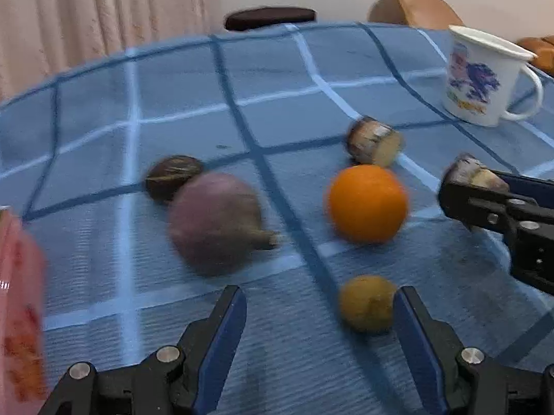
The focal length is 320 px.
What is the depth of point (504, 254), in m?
0.172
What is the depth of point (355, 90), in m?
0.338
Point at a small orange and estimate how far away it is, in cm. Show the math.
Pixel: (367, 203)
Opposite edges: (325, 204), (408, 204)
Apparent size = 408 - 325 = 83 px
True size ~ 4.5 cm
Depth = focal length * true size / apparent size = 320 * 4.5 / 83 = 17.3 cm
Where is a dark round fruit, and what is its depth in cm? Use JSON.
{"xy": [169, 175], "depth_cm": 18.3}
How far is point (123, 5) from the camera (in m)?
1.073
